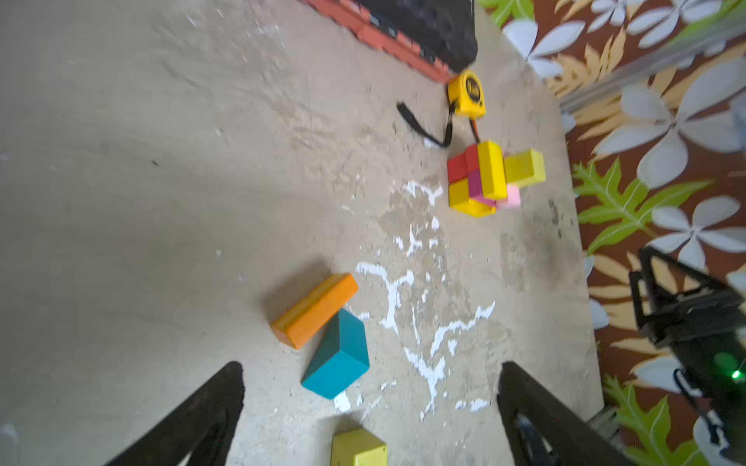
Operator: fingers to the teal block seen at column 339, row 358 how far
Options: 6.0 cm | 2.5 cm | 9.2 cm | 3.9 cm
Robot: 9.2 cm
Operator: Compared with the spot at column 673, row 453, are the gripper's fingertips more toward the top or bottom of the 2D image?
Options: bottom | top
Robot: top
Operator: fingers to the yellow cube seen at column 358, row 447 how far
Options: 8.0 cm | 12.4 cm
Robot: 12.4 cm
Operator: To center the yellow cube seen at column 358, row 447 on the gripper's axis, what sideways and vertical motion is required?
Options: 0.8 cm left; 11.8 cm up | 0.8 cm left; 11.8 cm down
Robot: 0.8 cm left; 11.8 cm down
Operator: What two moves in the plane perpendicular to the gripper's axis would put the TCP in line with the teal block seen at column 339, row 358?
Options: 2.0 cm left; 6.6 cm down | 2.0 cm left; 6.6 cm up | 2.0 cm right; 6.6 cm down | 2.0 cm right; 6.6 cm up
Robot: 2.0 cm left; 6.6 cm down
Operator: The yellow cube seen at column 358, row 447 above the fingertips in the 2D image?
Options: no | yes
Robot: no
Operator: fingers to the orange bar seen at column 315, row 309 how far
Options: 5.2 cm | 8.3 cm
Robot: 8.3 cm
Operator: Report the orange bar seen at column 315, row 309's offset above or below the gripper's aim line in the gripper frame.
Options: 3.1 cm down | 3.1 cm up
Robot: 3.1 cm down
